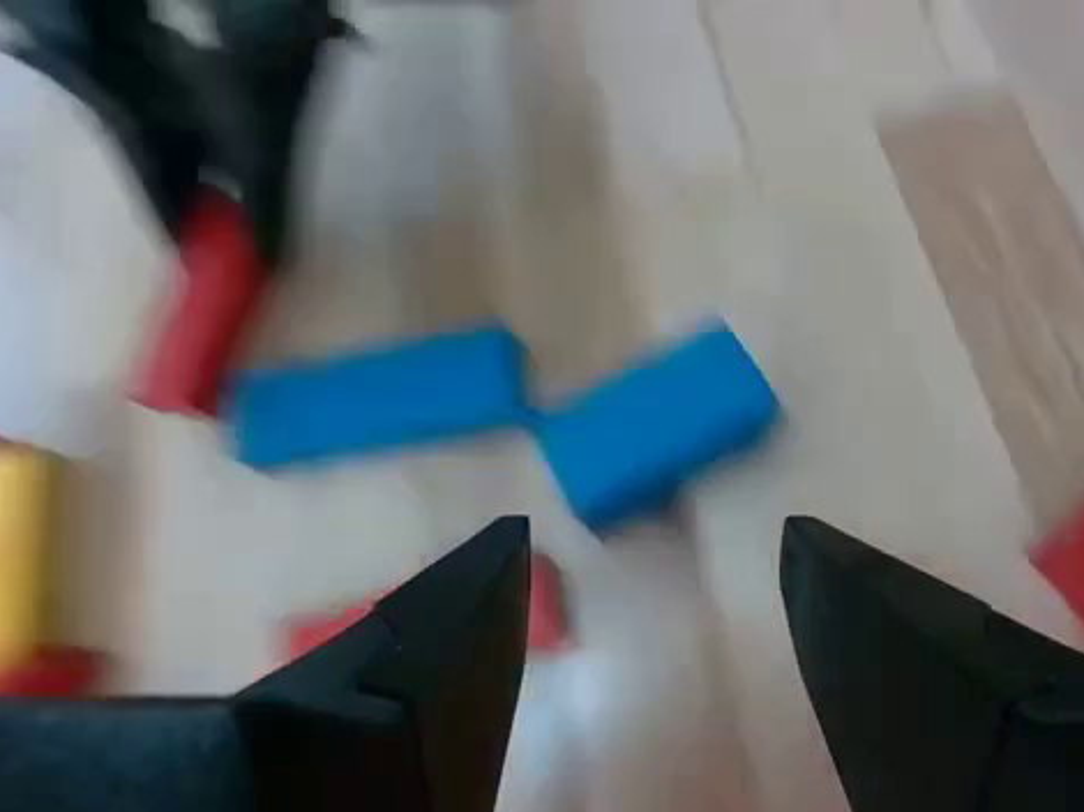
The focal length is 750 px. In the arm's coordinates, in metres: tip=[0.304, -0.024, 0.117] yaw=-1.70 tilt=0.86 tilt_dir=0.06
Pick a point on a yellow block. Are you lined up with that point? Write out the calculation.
Yellow block: pixel (3, 471)
Going straight down, the gripper lands at: (716, 671)
Gap right in the image ≈ -0.222 m
Gap up in the image ≈ 0.065 m
Image right, in the arm's axes = (cos(yaw), sin(yaw)) = (cos(-1.70), sin(-1.70)) = (-0.129, -0.992)
Image up, in the arm's axes = (-sin(yaw), cos(yaw)) = (0.992, -0.129)
Move = gap right × image right + gap up × image up = -0.222 × (-0.129, -0.992) + 0.065 × (0.992, -0.129) = (0.093, 0.212) m
Goal = tip + move = (0.304, -0.024) + (0.093, 0.212) = (0.397, 0.188) m
Distance to move = √(0.093² + 0.212²) = 0.232 m
Lined up (within 0.02 m)? 0.232 ≥ 0.02, so no
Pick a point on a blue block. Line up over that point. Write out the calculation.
Blue block: pixel (686, 407)
Going straight down, the gripper lands at: (716, 671)
Gap right in the image ≈ 0.000 m
Gap up in the image ≈ 0.061 m
Image right, in the arm's axes = (cos(yaw), sin(yaw)) = (cos(-1.70), sin(-1.70)) = (-0.129, -0.992)
Image up, in the arm's axes = (-sin(yaw), cos(yaw)) = (0.992, -0.129)
Move = gap right × image right + gap up × image up = 0.000 × (-0.129, -0.992) + 0.061 × (0.992, -0.129) = (0.061, -0.008) m
Goal = tip + move = (0.304, -0.024) + (0.061, -0.008) = (0.365, -0.032) m
Distance to move = √(0.061² + (-0.008)²) = 0.062 m
Lined up before the move (within 0.02 m)? 0.062 ≥ 0.02, so no
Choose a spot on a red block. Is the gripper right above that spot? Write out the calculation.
Red block: pixel (199, 344)
Going straight down, the gripper lands at: (716, 671)
Gap right in the image ≈ -0.147 m
Gap up in the image ≈ 0.095 m
Image right, in the arm's axes = (cos(yaw), sin(yaw)) = (cos(-1.70), sin(-1.70)) = (-0.129, -0.992)
Image up, in the arm's axes = (-sin(yaw), cos(yaw)) = (0.992, -0.129)
Move = gap right × image right + gap up × image up = -0.147 × (-0.129, -0.992) + 0.095 × (0.992, -0.129) = (0.113, 0.134) m
Goal = tip + move = (0.304, -0.024) + (0.113, 0.134) = (0.417, 0.110) m
Distance to move = √(0.113² + 0.134²) = 0.175 m
Lined up (within 0.02 m)? 0.175 ≥ 0.02, so no
